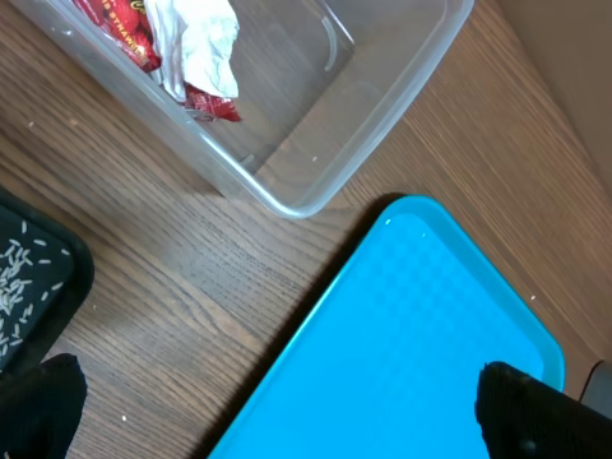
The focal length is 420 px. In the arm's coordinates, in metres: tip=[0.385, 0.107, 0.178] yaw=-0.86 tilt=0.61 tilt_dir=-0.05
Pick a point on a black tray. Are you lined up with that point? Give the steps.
Black tray: pixel (69, 269)
Spot straight below the gripper: (151, 275)
Offset right in the picture ≈ -0.046 m
Offset up in the picture ≈ 0.006 m
Picture right, in the arm's axes = (cos(yaw), sin(yaw)) = (cos(-0.86), sin(-0.86)) = (0.652, -0.758)
Picture up, in the arm's axes = (-sin(yaw), cos(yaw)) = (0.758, 0.652)
Move = offset right × picture right + offset up × picture up = -0.046 × (0.652, -0.758) + 0.006 × (0.758, 0.652) = (-0.025, 0.039) m
Target = tip + move = (0.385, 0.107) + (-0.025, 0.039) = (0.360, 0.146) m
Distance to move = √((-0.025)² + 0.039²) = 0.046 m
Lined up (within 0.02 m)? 0.046 ≥ 0.02, so no
